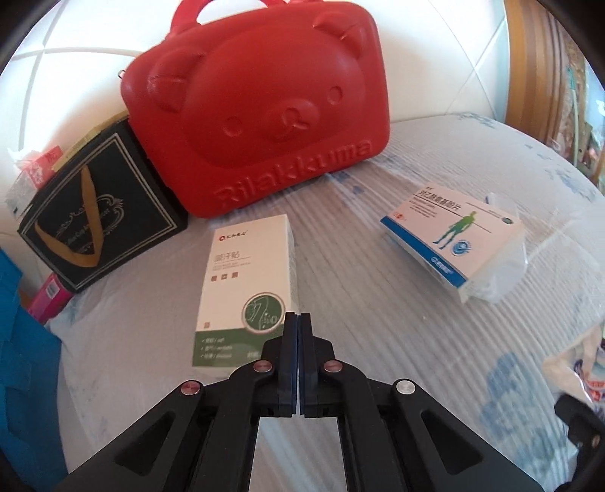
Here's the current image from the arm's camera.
**Find the distance between the point at 470,404 and the camera. A rough figure will do.**
Approximately 109 mm

**what depth is the point at 394,324 at
A rough figure will do.**
Approximately 165 mm

**what depth is the point at 281,355 at
A rough figure will do.**
Approximately 88 mm

**Checking: how far is the point at 254,281 from my camera right now? A rough figure will do.**
Approximately 174 mm

**Is it the point at 276,400 or the point at 304,193 that's closer to the camera?**
The point at 276,400

**Please report the distance between the lens and the point at 363,249. A rough figure will do.**
Approximately 216 mm

**Distance of the point at 363,249 relative to the point at 304,193? A rough figure will do.**
Approximately 117 mm

